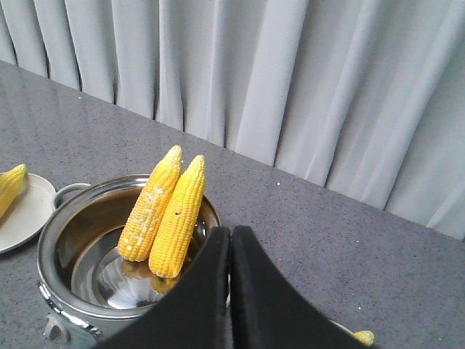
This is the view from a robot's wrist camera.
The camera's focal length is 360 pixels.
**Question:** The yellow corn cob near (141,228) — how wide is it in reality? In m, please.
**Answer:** 0.044 m

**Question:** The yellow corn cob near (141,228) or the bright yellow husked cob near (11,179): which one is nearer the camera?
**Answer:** The yellow corn cob

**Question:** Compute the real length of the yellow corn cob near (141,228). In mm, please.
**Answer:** 176 mm

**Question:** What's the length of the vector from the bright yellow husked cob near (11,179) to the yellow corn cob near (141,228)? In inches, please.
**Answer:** 12.4 in

